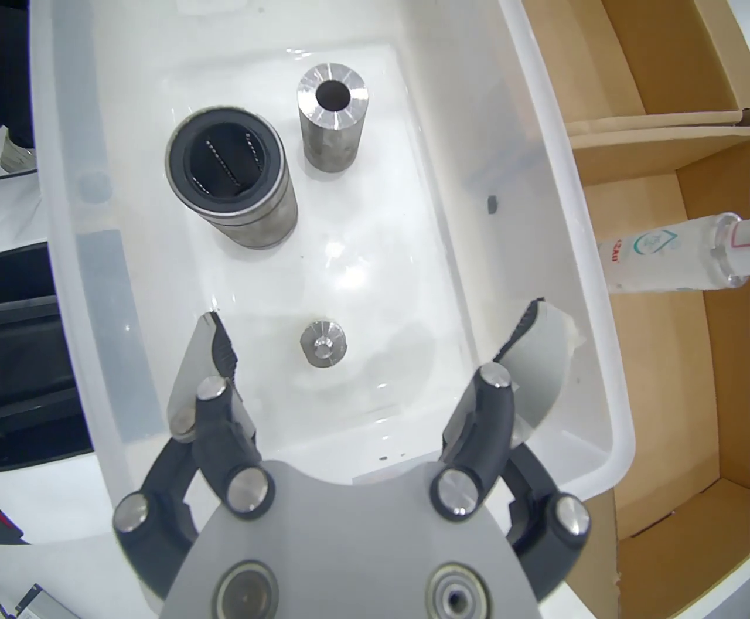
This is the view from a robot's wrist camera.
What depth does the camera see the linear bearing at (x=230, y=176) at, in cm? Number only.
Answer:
15.9
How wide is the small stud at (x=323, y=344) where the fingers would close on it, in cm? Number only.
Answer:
2.3
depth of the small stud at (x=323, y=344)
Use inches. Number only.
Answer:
5.6
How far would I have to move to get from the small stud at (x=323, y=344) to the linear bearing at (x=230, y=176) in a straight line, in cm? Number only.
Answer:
11.0
